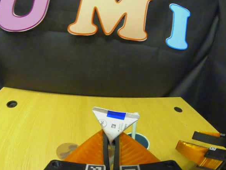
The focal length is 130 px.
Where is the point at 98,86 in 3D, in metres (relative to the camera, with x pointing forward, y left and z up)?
(0.606, 0.071, -0.009)

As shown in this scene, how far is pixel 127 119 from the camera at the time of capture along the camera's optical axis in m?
0.128

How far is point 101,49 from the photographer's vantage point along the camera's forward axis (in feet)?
1.665

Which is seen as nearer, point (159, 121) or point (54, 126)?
point (54, 126)

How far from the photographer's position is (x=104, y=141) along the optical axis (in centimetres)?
11.2

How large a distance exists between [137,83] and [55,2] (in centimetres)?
58.7

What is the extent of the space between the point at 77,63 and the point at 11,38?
33.3 centimetres

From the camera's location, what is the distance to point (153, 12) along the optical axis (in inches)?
18.47

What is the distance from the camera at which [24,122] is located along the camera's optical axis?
1.138 feet

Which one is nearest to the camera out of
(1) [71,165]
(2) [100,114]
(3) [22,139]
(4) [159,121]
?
(1) [71,165]

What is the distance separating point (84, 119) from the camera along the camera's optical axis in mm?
452

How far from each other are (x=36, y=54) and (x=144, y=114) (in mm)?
567

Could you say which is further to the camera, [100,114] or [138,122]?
[138,122]

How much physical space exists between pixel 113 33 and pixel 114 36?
0.064 feet

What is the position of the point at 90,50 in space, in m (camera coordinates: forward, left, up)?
(0.496, 0.095, 0.166)

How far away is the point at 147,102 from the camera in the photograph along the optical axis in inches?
25.93

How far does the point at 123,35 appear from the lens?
496 mm

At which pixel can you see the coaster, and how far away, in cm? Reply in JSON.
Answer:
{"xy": [66, 150], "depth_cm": 30.4}

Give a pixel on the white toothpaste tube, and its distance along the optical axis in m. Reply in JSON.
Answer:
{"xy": [115, 121], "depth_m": 0.128}
